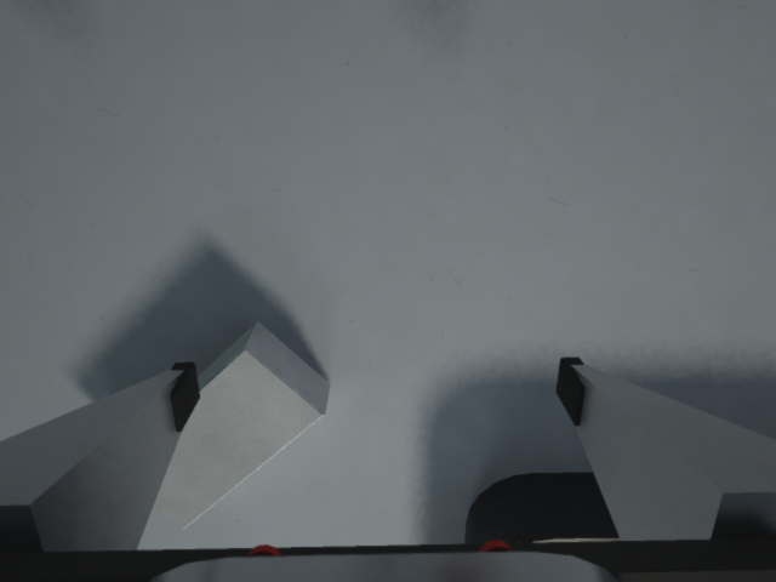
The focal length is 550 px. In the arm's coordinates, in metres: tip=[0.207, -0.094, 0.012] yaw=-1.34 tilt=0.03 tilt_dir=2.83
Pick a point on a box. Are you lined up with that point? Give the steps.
Box: pixel (239, 422)
Spot straight below the gripper: (380, 295)
Gap right in the picture ~ -0.053 m
Gap up in the picture ~ -0.042 m
Picture right, in the arm's axes = (cos(yaw), sin(yaw)) = (cos(-1.34), sin(-1.34)) = (0.229, -0.973)
Picture up, in the arm's axes = (-sin(yaw), cos(yaw)) = (0.973, 0.229)
Move = gap right * picture right + gap up * picture up = -0.053 * (0.229, -0.973) + (-0.042) * (0.973, 0.229) = (-0.053, 0.042) m
New position = tip + move = (0.207, -0.094) + (-0.053, 0.042) = (0.154, -0.052) m
Distance to move = sqrt((-0.053)**2 + 0.042**2) = 0.068 m
Lined up (within 0.02 m)? 0.068 >= 0.02, so no
